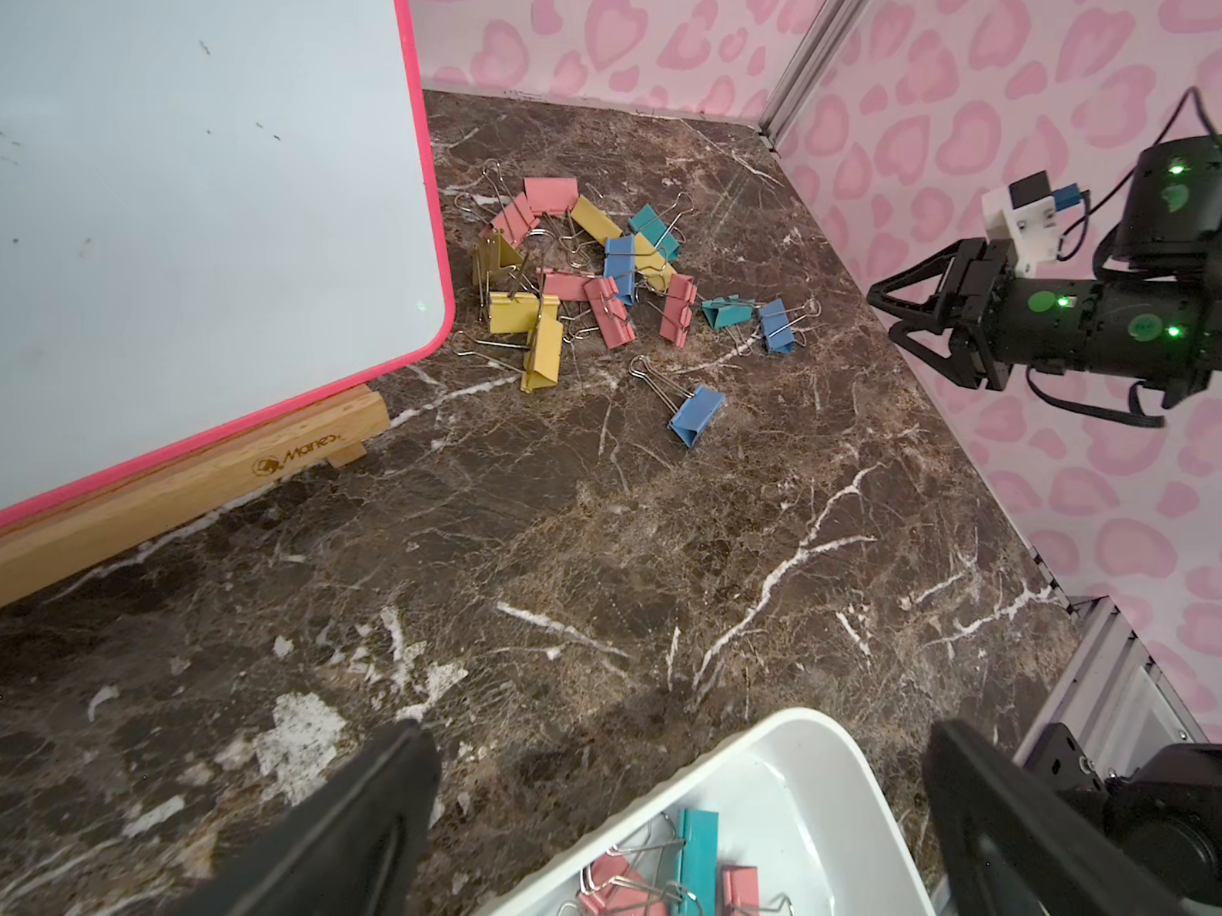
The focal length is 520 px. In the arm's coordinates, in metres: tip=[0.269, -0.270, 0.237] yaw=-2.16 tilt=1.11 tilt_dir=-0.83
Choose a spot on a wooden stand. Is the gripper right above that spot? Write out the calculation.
Wooden stand: at (89, 529)
Going straight down, the gripper lands at: (489, 790)
Error right in the image ≈ -0.170 m
Error up in the image ≈ 0.074 m
Image right, in the arm's axes = (cos(yaw), sin(yaw)) = (cos(-2.16), sin(-2.16)) = (-0.556, -0.831)
Image up, in the arm's axes = (-sin(yaw), cos(yaw)) = (0.831, -0.556)
Move = error right × image right + error up × image up = -0.170 × (-0.556, -0.831) + 0.074 × (0.831, -0.556) = (0.156, 0.100) m
Goal = tip + move = (0.269, -0.270) + (0.156, 0.100) = (0.425, -0.170) m
Distance to move = √(0.156² + 0.100²) = 0.185 m
Lined up (within 0.02 m)? 0.185 ≥ 0.02, so no
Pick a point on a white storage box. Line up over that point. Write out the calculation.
White storage box: at (787, 783)
Going straight down, the gripper lands at: (489, 790)
Error right in the image ≈ 0.179 m
Error up in the image ≈ 0.005 m
Image right, in the arm's axes = (cos(yaw), sin(yaw)) = (cos(-2.16), sin(-2.16)) = (-0.556, -0.831)
Image up, in the arm's axes = (-sin(yaw), cos(yaw)) = (0.831, -0.556)
Move = error right × image right + error up × image up = 0.179 × (-0.556, -0.831) + 0.005 × (0.831, -0.556) = (-0.095, -0.152) m
Goal = tip + move = (0.269, -0.270) + (-0.095, -0.152) = (0.174, -0.422) m
Distance to move = √((-0.095)² + (-0.152)²) = 0.179 m
Lined up to begin with (within 0.02 m)? 0.179 ≥ 0.02, so no
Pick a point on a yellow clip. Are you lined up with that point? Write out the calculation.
Yellow clip: at (546, 340)
Going straight down, the gripper lands at: (489, 790)
Error right in the image ≈ -0.017 m (measured in the arm's xy plane; from this camera angle, the point appears right of the landing spot)
Error up in the image ≈ 0.253 m
Image right, in the arm's axes = (cos(yaw), sin(yaw)) = (cos(-2.16), sin(-2.16)) = (-0.556, -0.831)
Image up, in the arm's axes = (-sin(yaw), cos(yaw)) = (0.831, -0.556)
Move = error right × image right + error up × image up = -0.017 × (-0.556, -0.831) + 0.253 × (0.831, -0.556) = (0.220, -0.127) m
Goal = tip + move = (0.269, -0.270) + (0.220, -0.127) = (0.489, -0.397) m
Distance to move = √(0.220² + (-0.127)²) = 0.254 m
Lined up (within 0.02 m)? 0.254 ≥ 0.02, so no
